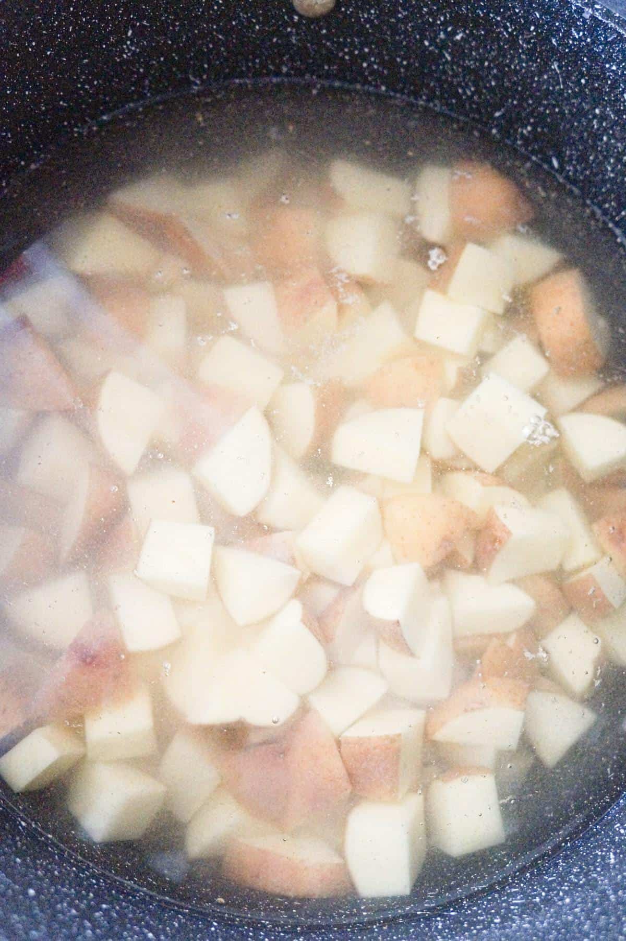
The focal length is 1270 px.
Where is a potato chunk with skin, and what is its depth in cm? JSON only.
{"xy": [568, 324], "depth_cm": 36.0}
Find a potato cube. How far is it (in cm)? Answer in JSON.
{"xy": [493, 421], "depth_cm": 34.3}
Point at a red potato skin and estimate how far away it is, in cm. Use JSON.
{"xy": [283, 873], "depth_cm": 32.4}
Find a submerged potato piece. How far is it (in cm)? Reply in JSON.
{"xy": [289, 775], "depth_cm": 32.2}
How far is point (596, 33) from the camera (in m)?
0.344
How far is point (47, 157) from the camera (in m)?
0.399
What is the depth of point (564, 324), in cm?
36.0
